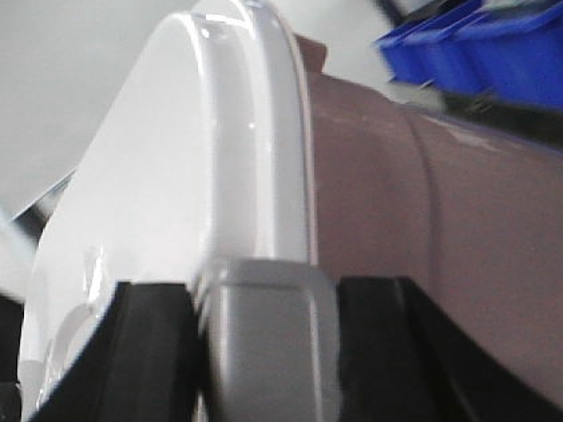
- How far away does the bin @ (544, 51) sit from the point where this was shot (cm)? Round it. Return JSON.
- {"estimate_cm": 93}
- How much farther from the viewer is the spot at (539, 100) than the grey latch @ (270, 369) (cm)? Round it. Return JSON.
- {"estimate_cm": 87}
- What depth does the camera see the spot at (44, 274) at (cm)? Round it. Return JSON.
- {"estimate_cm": 28}
- Find which of the spot at (396, 385) and the spot at (201, 94) lies farther from the camera. Return JSON.
- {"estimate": "spot at (201, 94)"}
- Checking: how far is the spot at (360, 391) from my camera right now (cm)? Round it. Return JSON.
- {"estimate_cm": 9}
- Estimate how far the grey latch @ (270, 369) lies from the bin @ (544, 51) in the physical scene. Measure in cm. Round it. Return JSON.
- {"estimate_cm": 94}
